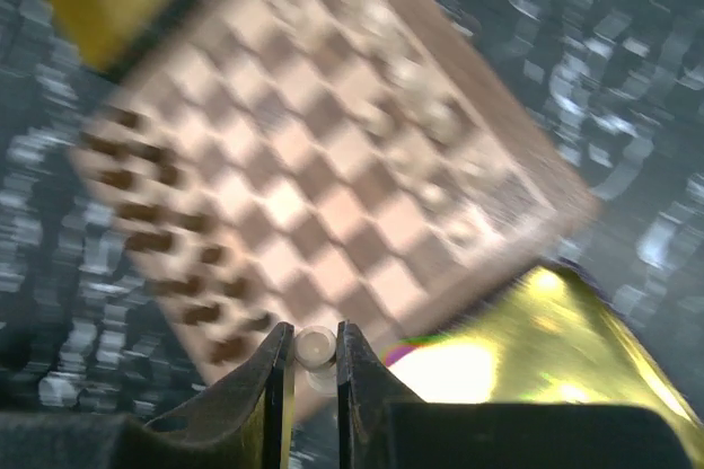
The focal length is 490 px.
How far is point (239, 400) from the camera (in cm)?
8.6
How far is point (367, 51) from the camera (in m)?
0.325
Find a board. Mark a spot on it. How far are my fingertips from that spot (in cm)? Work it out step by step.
Where the fingertips would meet: pixel (315, 333), depth ≈ 14.9 cm
Board: pixel (322, 166), depth ≈ 33.7 cm
Forward = object depth − fingertip depth = 33.7 − 14.9 = 18.8 cm
Right of the fingertips ≈ -0.6 cm
Down from the fingertips ≈ -9.3 cm
Distance = √(forward² + right² + down²) = √(18.8² + (-0.6)² + (-9.3)²) = 21.0 cm
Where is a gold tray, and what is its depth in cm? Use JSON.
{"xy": [548, 350], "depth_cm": 29.6}
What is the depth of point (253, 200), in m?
0.354
